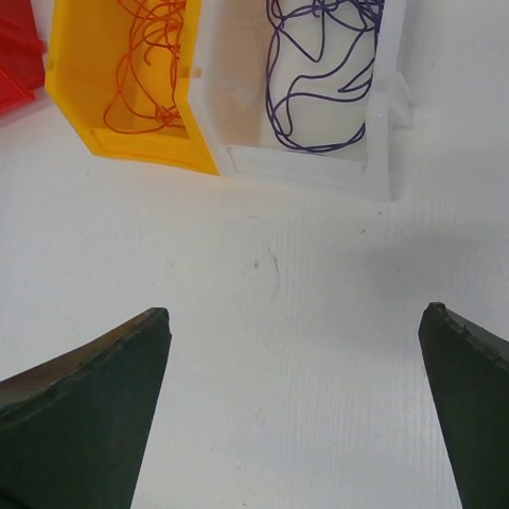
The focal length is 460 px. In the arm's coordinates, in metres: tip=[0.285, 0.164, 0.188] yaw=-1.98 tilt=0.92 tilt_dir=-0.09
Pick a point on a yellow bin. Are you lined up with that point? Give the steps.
Yellow bin: at (90, 45)
Spot straight below the gripper: (390, 271)
Offset right in the picture ≈ -0.207 m
Offset up in the picture ≈ 0.165 m
Picture right, in the arm's axes = (cos(yaw), sin(yaw)) = (cos(-1.98), sin(-1.98)) = (-0.398, -0.917)
Picture up, in the arm's axes = (-sin(yaw), cos(yaw)) = (0.917, -0.398)
Move = offset right · picture right + offset up · picture up = -0.207 · (-0.398, -0.917) + 0.165 · (0.917, -0.398) = (0.234, 0.124) m
Goal = tip + move = (0.285, 0.164) + (0.234, 0.124) = (0.519, 0.288) m
Distance to move = √(0.234² + 0.124²) = 0.265 m
Lined up (within 0.02 m)? 0.265 ≥ 0.02, so no
